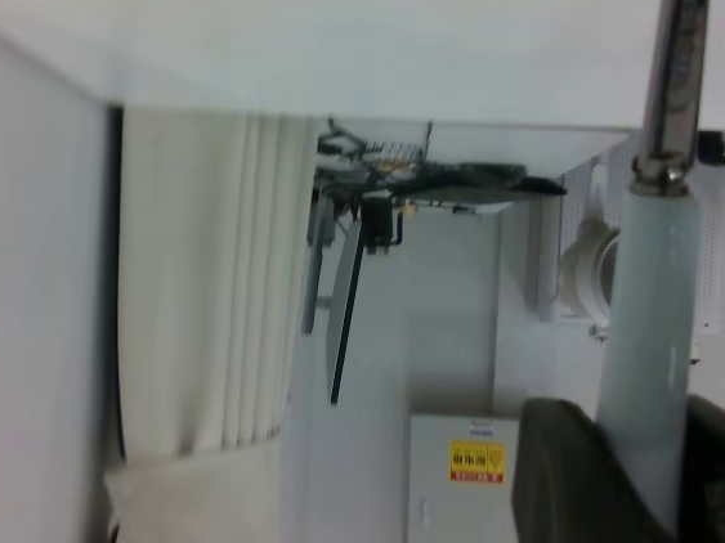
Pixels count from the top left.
Q1. Distance of the blue spoon near (654, 350) relative to the pale table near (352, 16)?
A1. 0.337 meters.

Q2. Am I right that the yellow label is wider than 0.4 meters?
A2. No.

Q3. How far is the pale table from me, looking through this camera?
A3. 0.420 meters.

